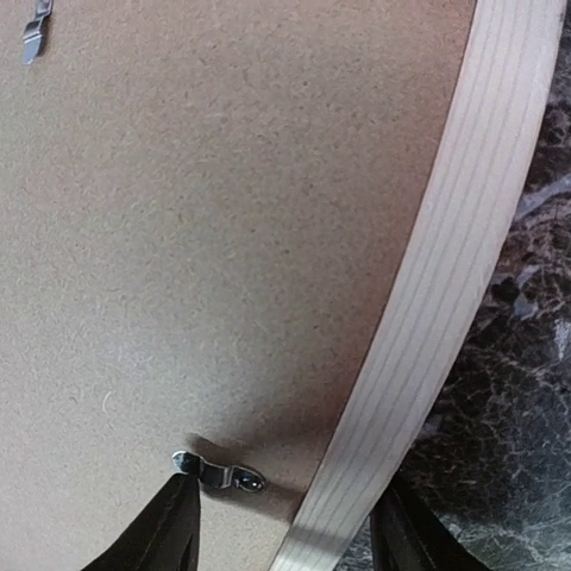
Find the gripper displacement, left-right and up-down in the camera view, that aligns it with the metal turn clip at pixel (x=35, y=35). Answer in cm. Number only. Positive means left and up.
7.2, 11.5
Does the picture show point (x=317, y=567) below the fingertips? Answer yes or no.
yes
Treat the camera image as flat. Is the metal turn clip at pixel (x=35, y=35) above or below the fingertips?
above
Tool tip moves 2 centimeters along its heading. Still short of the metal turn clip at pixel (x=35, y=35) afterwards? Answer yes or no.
yes
